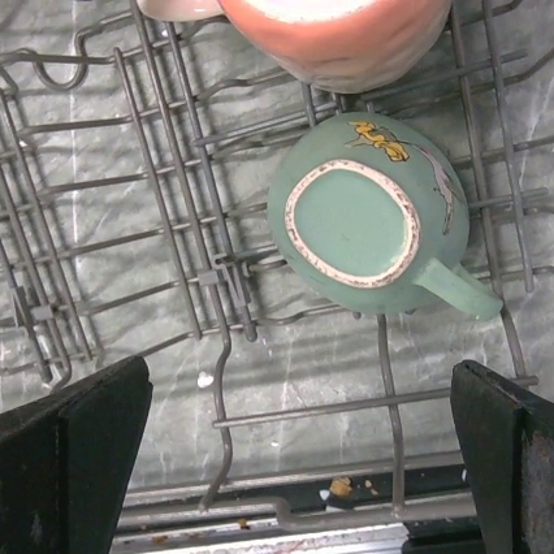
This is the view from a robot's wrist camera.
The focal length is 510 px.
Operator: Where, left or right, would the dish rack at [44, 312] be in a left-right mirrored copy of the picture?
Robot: right
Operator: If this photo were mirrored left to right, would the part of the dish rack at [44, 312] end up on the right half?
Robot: yes
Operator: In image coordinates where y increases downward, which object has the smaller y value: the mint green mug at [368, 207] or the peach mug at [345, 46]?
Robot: the peach mug
